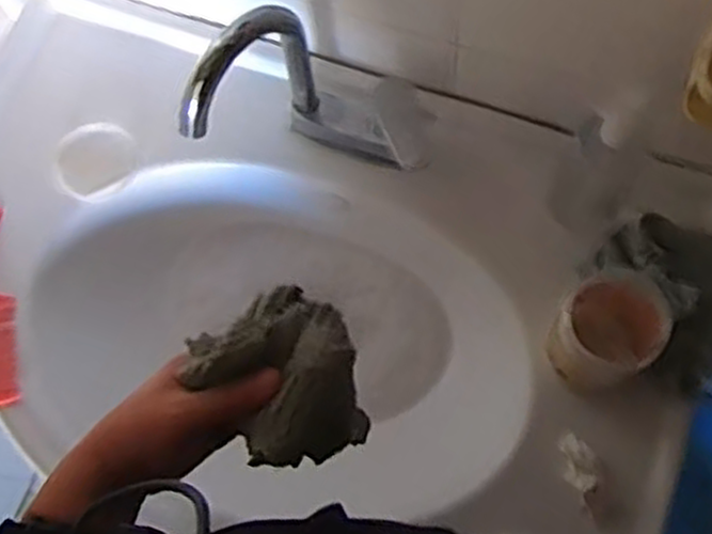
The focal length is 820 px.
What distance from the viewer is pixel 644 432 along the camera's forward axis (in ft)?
2.412

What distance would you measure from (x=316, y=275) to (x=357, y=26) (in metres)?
0.275

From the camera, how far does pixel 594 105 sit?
68.8 centimetres

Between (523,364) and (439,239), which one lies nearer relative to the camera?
(523,364)

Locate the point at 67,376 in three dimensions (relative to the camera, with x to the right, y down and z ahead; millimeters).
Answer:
(-312, 119, 906)

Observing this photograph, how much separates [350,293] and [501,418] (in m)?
0.229

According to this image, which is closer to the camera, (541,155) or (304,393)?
(304,393)

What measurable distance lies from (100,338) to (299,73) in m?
0.371

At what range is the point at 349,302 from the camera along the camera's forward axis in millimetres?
914

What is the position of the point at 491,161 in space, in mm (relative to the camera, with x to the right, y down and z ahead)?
(146, -113, 876)

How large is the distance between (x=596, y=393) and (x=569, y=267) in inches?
5.40

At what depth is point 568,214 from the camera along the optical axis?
2.709 ft

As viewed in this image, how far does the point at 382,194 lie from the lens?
2.990ft

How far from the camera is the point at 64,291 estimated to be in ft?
2.864

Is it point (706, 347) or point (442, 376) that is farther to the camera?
point (442, 376)

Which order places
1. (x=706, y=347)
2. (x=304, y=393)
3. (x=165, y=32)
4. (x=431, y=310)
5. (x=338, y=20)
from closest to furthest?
(x=304, y=393) < (x=706, y=347) < (x=338, y=20) < (x=431, y=310) < (x=165, y=32)

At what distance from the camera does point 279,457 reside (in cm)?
51.0

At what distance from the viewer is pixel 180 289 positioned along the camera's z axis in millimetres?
955

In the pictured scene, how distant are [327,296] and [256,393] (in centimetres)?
40.1

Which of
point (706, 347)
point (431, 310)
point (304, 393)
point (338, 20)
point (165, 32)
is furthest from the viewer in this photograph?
point (165, 32)

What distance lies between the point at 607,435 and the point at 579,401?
0.040 meters

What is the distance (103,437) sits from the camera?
52.8 centimetres

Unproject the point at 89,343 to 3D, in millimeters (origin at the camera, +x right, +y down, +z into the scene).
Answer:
(-291, 83, 911)
